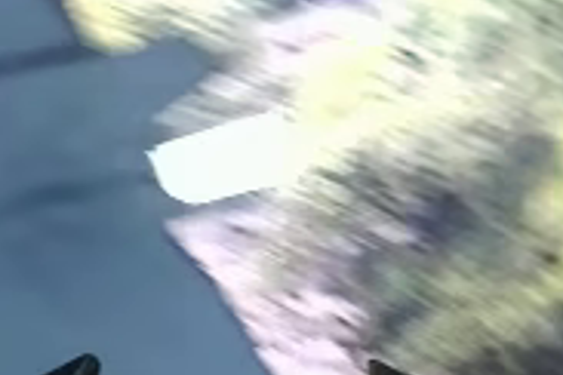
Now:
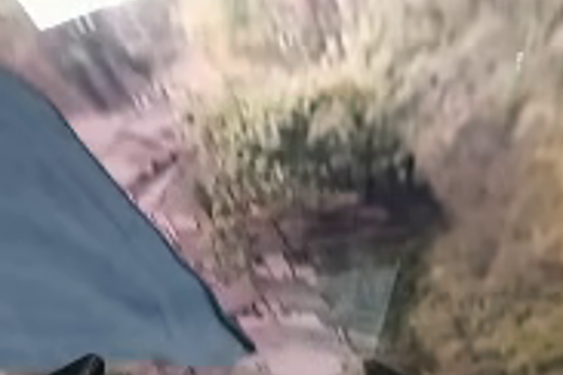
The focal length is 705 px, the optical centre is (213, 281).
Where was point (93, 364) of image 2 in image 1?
on the gripper
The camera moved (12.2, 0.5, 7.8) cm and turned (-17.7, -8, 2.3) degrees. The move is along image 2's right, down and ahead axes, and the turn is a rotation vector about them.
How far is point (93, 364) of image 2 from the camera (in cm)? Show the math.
In image 1: it moves with the camera, so can't triangulate
Depth ~ 15.9 cm
